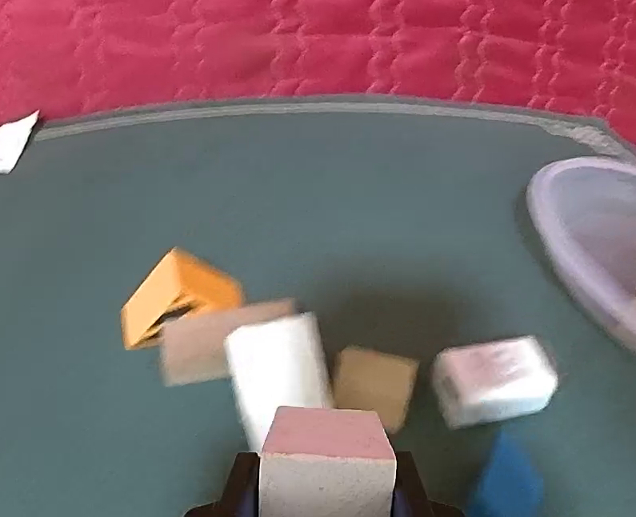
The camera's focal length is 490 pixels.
Prompt: At what distance from the camera does the white charger @ (x=494, y=378) appear in mm? Reply in plain English.
Response: Seen from the camera, the white charger @ (x=494, y=378) lies at a depth of 178 millimeters.

Prompt: How far away does the bowl @ (x=566, y=191) sit from the point where this was shot in mm? Reply in plain English.
Response: The z-distance from the camera to the bowl @ (x=566, y=191) is 306 millimeters.

Prompt: hey which is further back, the surface at (x=586, y=293) or the surface at (x=425, y=418)
Reply in plain English.
Response: Comparing the surface at (x=425, y=418) and the surface at (x=586, y=293), the more distant object is the surface at (x=586, y=293).

Prompt: Could you check which is nearer to the camera, the tan block @ (x=198, y=347) or the white block @ (x=282, y=378)? Reply in plain English.
Response: Of the tan block @ (x=198, y=347) and the white block @ (x=282, y=378), the shallower in depth is the white block.

Prompt: camera to the wooden square @ (x=373, y=386) distance pls
Use mm. Reply in plain English.
Response: Along the camera's viewing axis, the wooden square @ (x=373, y=386) is 184 millimeters out.

Prompt: Which is nearer in depth, the surface at (x=507, y=49) or the orange wedge @ (x=178, y=302)? Reply in plain English.
Response: Of the orange wedge @ (x=178, y=302) and the surface at (x=507, y=49), the one nearer the lens is the orange wedge @ (x=178, y=302).

